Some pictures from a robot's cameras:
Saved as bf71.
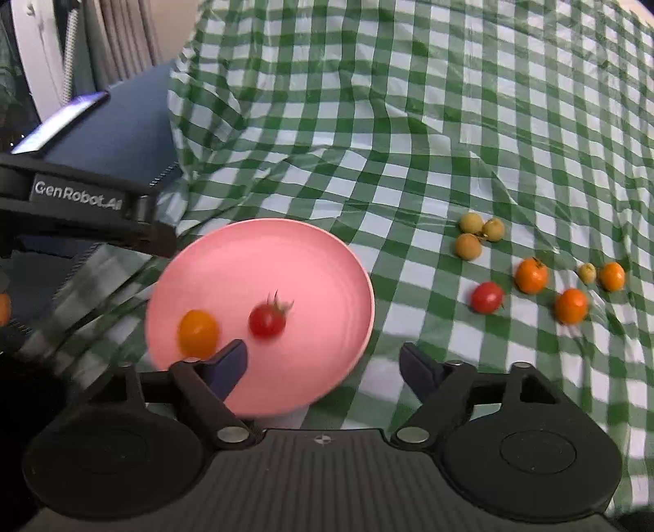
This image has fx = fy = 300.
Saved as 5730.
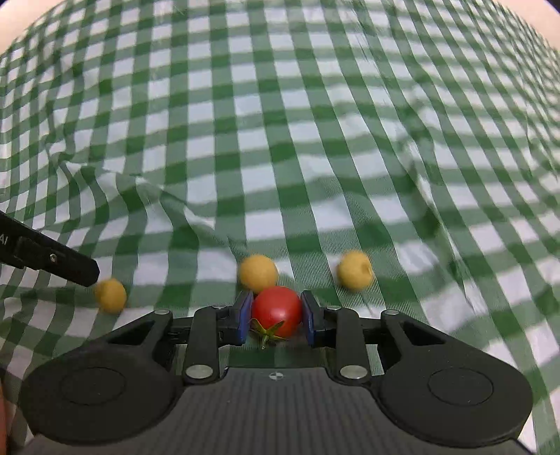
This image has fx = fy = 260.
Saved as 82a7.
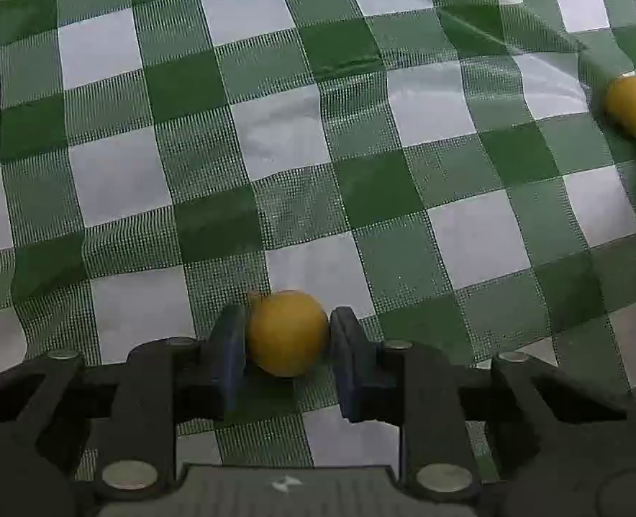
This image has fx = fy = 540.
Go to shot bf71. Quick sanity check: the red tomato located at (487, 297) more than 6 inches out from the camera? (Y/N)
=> Y.
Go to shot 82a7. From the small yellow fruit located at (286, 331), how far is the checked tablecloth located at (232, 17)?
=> 5 inches.
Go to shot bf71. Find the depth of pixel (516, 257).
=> 12 inches.
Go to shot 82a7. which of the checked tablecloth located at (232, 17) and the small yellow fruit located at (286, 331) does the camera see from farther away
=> The checked tablecloth.
